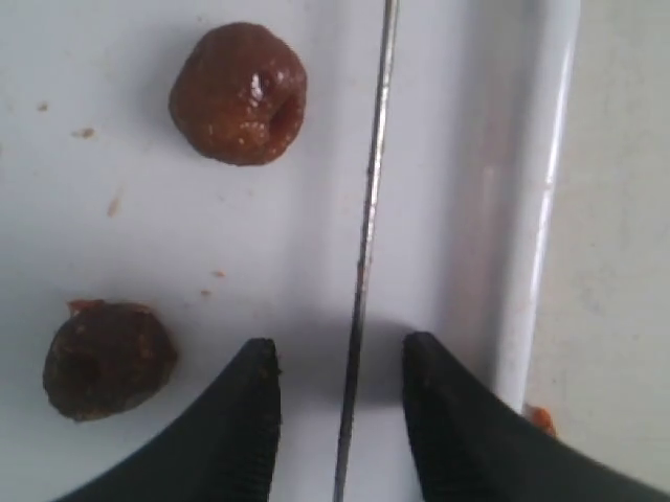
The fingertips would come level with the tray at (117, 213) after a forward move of 2.3 cm.
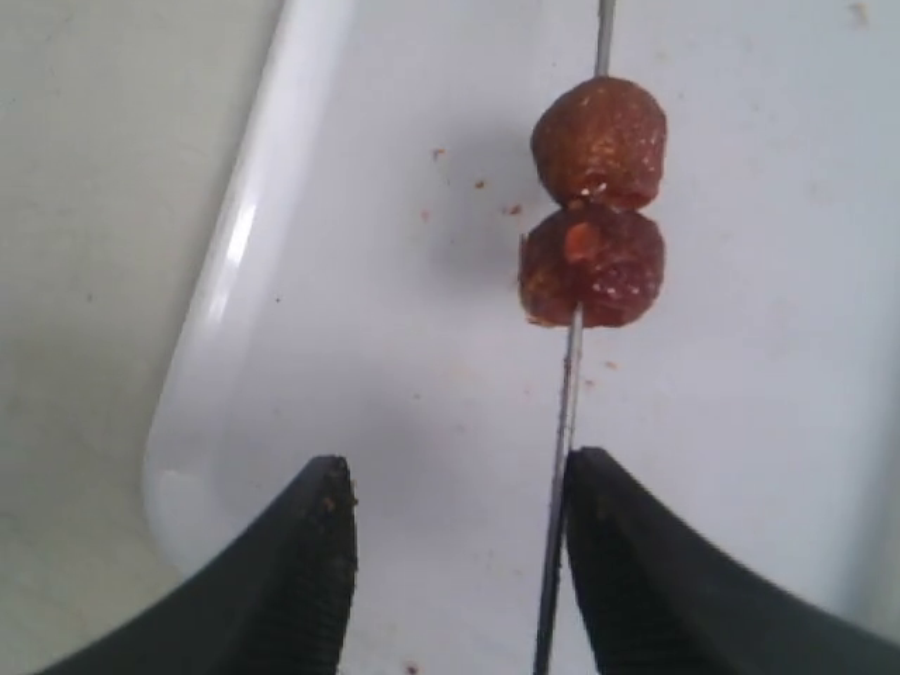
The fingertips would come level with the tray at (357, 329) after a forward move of 7.4 cm.
